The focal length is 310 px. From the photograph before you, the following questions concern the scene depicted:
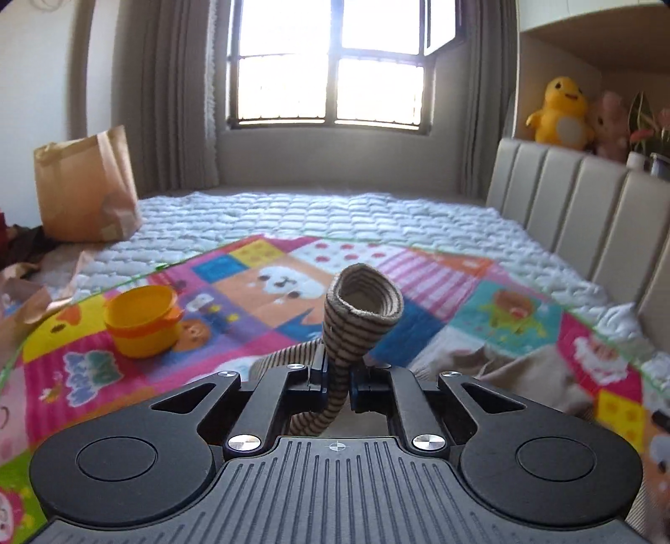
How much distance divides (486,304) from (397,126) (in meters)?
1.757

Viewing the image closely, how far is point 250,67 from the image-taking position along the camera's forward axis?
174.7 centimetres

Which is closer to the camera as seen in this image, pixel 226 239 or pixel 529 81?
pixel 226 239

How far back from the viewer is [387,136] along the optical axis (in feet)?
6.229

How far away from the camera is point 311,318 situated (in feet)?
1.571

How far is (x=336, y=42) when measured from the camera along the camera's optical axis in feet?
5.490

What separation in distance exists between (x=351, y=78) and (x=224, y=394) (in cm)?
219.5

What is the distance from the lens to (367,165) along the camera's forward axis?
1.980 meters

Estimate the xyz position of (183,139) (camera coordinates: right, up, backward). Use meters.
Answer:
(-1.004, 0.902, -1.748)

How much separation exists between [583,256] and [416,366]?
25.98 inches

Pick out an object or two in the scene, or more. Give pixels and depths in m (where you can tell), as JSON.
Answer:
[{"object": "yellow plastic bowl", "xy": [142, 320]}, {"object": "padded headboard", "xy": [586, 209], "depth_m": 0.651}, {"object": "brown paper bag", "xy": [83, 188], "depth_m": 0.642}]

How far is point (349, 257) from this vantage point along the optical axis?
68.8 centimetres

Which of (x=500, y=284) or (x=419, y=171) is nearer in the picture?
(x=500, y=284)

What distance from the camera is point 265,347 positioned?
409 mm

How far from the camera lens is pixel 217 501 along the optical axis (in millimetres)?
41

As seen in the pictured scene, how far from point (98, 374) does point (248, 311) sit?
0.265 m

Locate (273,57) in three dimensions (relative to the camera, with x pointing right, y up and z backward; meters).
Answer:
(-0.422, 1.484, -1.723)

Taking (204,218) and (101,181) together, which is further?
(204,218)
